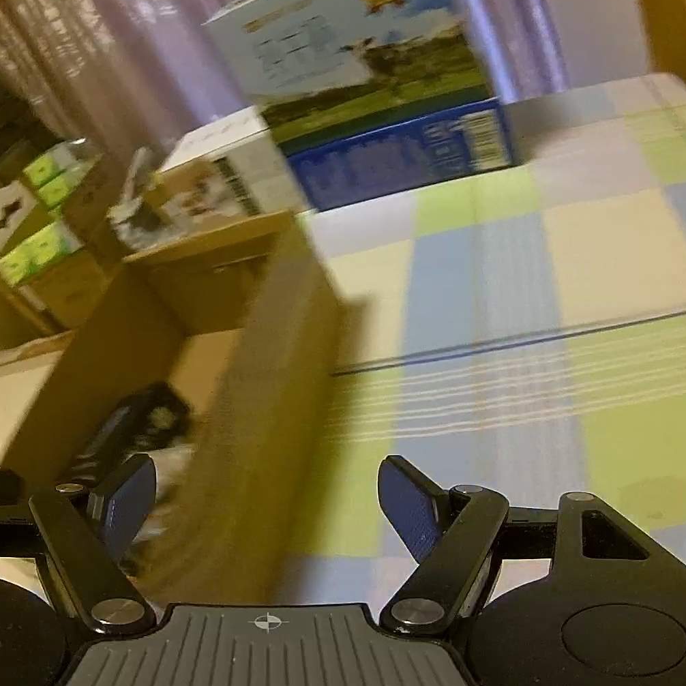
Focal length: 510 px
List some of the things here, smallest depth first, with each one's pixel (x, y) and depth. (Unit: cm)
- black plastic device: [149, 419], 43.6 cm
- open cardboard box: [242, 319], 55.5 cm
- small white box: [240, 144], 62.4 cm

